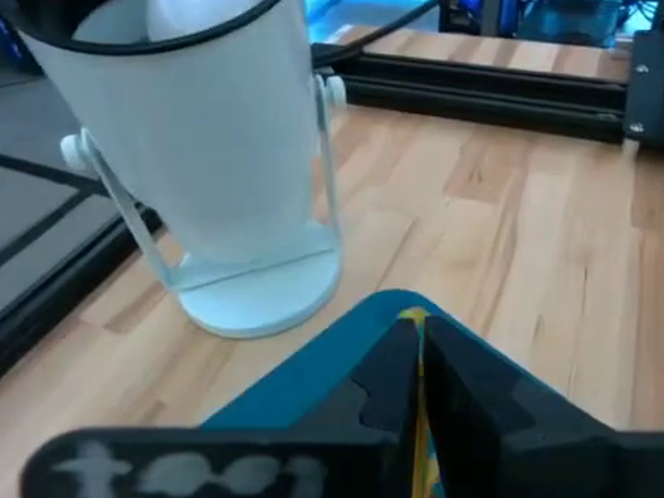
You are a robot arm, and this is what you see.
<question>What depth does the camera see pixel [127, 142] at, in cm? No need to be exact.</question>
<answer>20</answer>
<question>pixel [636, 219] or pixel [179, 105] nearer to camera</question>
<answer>pixel [179, 105]</answer>
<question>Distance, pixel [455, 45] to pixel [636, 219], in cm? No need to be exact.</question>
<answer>32</answer>
